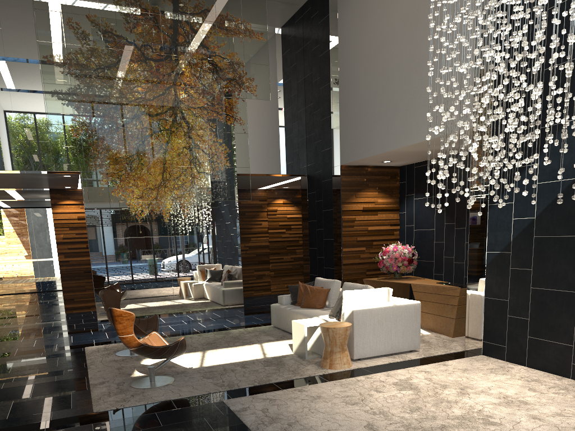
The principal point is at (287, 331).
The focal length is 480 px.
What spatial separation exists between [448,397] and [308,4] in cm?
825

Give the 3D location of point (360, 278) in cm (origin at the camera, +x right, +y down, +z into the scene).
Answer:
(141, -103, 929)

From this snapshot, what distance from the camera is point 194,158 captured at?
26.7 ft

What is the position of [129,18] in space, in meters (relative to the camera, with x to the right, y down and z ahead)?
(-2.42, -4.81, 7.42)

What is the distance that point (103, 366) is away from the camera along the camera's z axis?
20.8 ft

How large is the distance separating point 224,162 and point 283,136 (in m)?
1.90

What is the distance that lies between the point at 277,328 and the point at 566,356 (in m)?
4.57

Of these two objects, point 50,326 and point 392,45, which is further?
point 50,326

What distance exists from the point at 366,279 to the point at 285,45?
15.9 feet

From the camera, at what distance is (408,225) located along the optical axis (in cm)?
921

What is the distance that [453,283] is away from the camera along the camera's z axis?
24.9 feet

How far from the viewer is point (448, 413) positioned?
4.26 m

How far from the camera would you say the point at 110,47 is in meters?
7.38

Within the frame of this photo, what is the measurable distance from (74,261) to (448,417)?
9.70 metres

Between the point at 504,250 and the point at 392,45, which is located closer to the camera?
the point at 504,250

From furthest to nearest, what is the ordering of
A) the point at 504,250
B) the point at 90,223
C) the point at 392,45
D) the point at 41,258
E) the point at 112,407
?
the point at 41,258 → the point at 90,223 → the point at 392,45 → the point at 504,250 → the point at 112,407

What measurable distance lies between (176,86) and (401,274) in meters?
4.90

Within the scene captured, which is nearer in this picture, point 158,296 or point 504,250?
point 504,250

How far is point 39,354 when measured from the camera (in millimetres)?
7198

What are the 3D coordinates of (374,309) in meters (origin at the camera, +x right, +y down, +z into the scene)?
(1.08, -0.28, 6.05)

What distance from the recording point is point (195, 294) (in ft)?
31.1

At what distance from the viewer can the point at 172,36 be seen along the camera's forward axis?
7705mm

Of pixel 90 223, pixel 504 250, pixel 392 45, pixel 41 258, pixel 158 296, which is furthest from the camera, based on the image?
pixel 41 258
